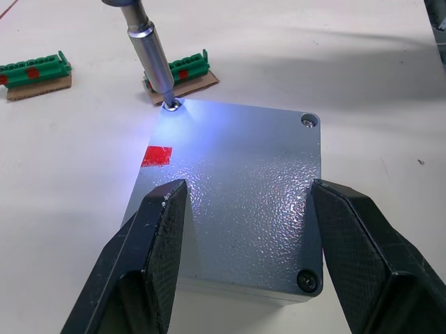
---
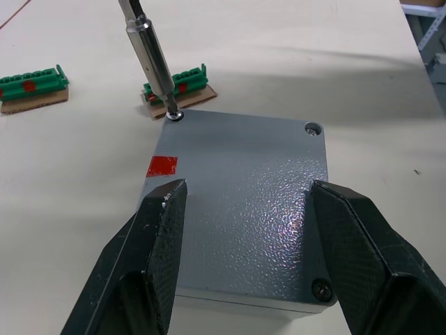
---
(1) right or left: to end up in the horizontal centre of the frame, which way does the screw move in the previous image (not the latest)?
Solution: left
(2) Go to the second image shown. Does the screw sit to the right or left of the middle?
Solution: right
